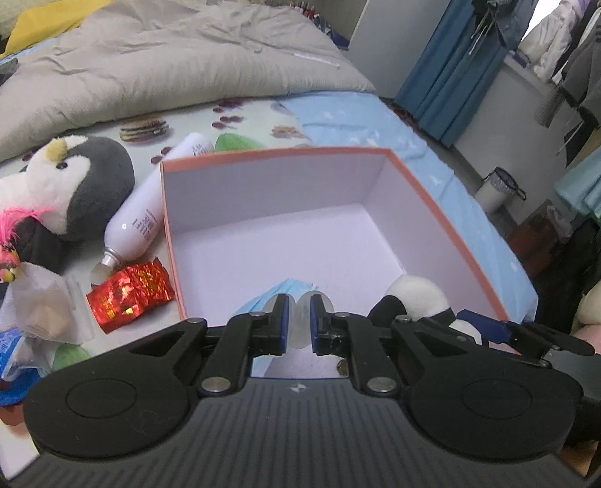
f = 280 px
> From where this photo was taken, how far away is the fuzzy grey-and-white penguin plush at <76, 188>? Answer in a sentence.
The distance from the camera to the fuzzy grey-and-white penguin plush at <76, 188> is 226 mm.
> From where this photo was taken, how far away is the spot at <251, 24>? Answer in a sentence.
The distance from the camera to the spot at <251, 24> is 788 mm.
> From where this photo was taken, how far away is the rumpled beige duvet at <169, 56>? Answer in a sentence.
The distance from the camera to the rumpled beige duvet at <169, 56> is 435 mm.
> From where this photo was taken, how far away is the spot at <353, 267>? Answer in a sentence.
The distance from the camera to the spot at <353, 267> is 382 mm.
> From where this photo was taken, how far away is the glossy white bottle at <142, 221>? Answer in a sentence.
The distance from the camera to the glossy white bottle at <142, 221> is 284 mm.
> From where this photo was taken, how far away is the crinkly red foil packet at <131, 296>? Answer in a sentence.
The distance from the camera to the crinkly red foil packet at <131, 296> is 258 mm.
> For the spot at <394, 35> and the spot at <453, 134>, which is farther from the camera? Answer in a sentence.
Of the spot at <394, 35> and the spot at <453, 134>, the camera is farther from the spot at <453, 134>.
